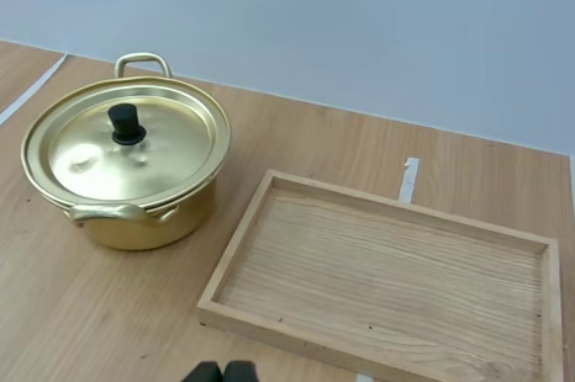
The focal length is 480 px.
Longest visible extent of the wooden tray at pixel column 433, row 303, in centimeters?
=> Roughly 26.0 centimetres at its longest.
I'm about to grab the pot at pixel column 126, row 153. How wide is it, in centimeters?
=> It measures about 16.9 centimetres.
